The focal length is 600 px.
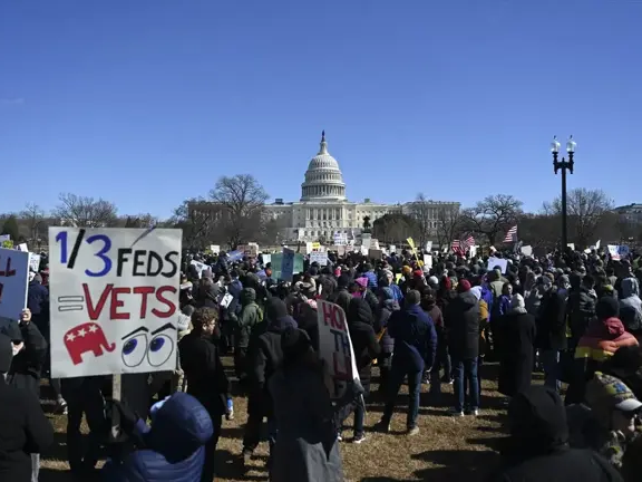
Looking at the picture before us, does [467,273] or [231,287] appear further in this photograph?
[467,273]

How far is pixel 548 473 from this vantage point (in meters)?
2.31

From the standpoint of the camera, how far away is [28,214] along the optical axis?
244ft

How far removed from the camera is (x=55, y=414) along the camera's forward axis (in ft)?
25.9

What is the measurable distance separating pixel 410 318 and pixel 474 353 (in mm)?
1248

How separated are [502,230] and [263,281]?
47634mm

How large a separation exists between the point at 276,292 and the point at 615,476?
376 inches

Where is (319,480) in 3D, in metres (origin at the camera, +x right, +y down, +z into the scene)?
(-0.01, 1.49, 3.77)

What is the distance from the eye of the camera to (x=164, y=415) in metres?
2.73

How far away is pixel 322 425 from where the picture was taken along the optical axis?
388 cm

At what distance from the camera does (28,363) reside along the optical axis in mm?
4887

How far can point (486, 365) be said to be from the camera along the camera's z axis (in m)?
11.2

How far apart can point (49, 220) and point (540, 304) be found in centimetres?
7303

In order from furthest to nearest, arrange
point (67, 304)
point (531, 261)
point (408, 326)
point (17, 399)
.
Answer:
point (531, 261) → point (408, 326) → point (67, 304) → point (17, 399)

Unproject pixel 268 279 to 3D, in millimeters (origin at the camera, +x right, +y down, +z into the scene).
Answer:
(-1227, 892, 13983)

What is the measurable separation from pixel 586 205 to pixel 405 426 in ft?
191

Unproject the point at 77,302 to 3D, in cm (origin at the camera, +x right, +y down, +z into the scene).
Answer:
(-157, 40, 388)

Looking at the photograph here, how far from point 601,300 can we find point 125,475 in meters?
4.43

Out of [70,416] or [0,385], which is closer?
[0,385]

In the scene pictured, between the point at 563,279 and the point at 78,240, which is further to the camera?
the point at 563,279

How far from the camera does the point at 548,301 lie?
327 inches

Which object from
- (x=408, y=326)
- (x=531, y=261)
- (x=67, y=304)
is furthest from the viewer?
(x=531, y=261)

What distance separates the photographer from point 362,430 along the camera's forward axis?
6926 millimetres
